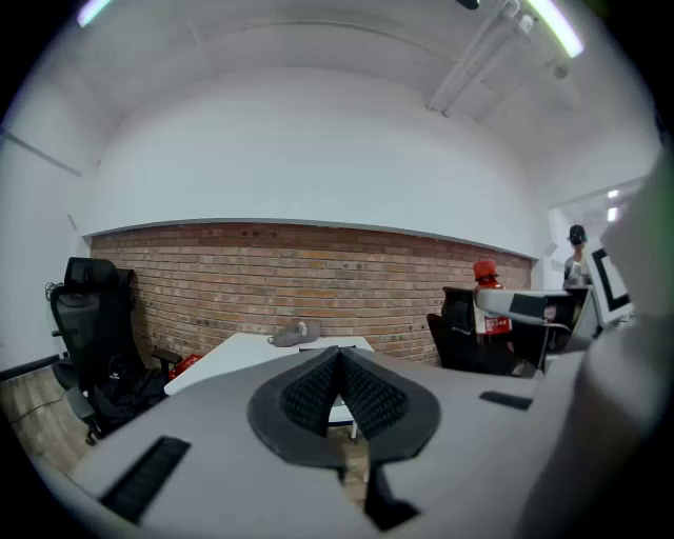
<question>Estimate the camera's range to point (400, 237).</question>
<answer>~102.6 centimetres.</answer>
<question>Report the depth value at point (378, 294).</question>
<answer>~99.1 centimetres.</answer>
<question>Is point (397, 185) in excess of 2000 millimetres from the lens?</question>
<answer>No.</answer>
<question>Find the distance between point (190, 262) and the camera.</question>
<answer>~85.3 centimetres.</answer>
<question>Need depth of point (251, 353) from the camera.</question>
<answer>~65.6 centimetres.</answer>
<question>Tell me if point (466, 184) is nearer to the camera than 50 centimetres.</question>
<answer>No.</answer>
